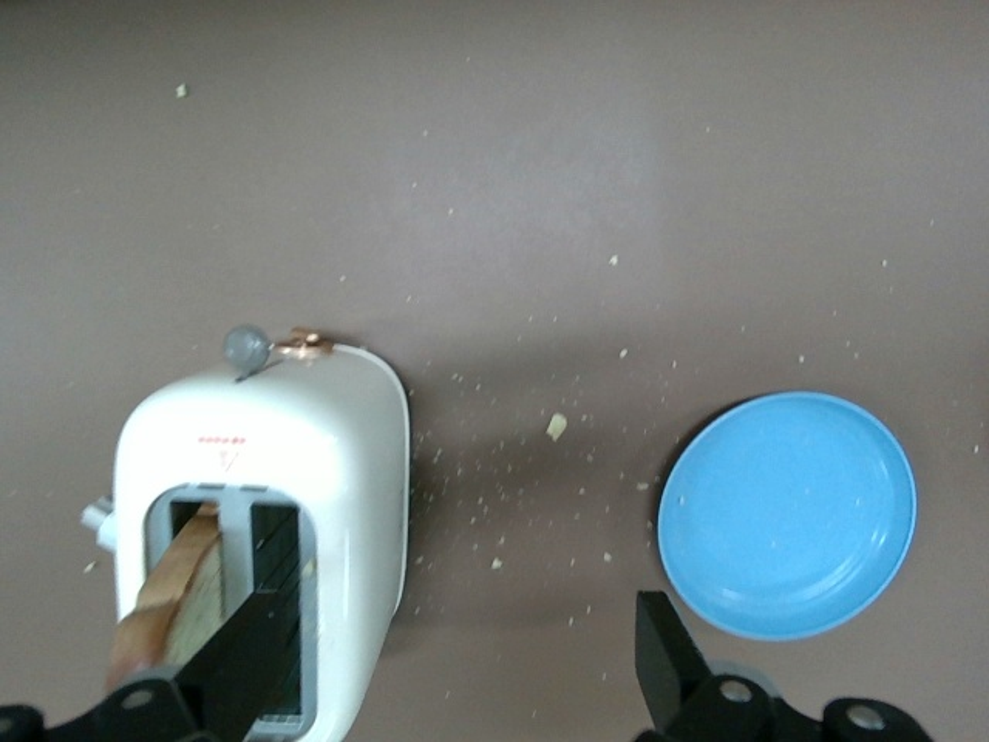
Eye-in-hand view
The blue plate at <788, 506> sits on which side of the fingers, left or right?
right

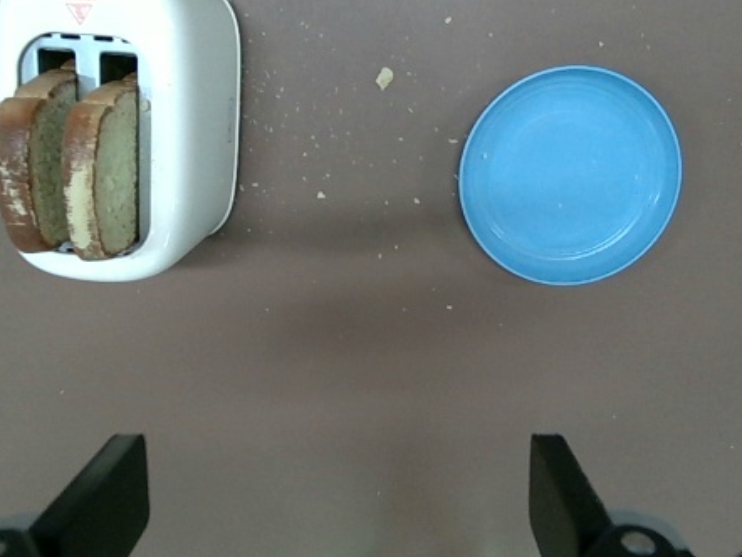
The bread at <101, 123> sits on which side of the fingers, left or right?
left

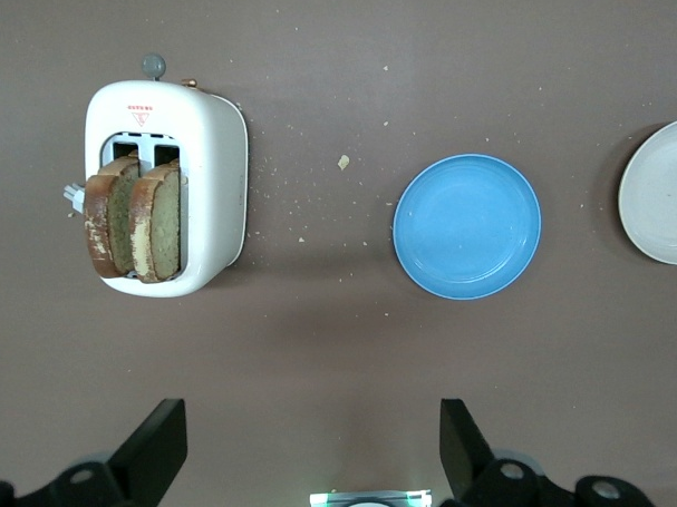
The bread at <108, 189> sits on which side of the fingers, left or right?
left

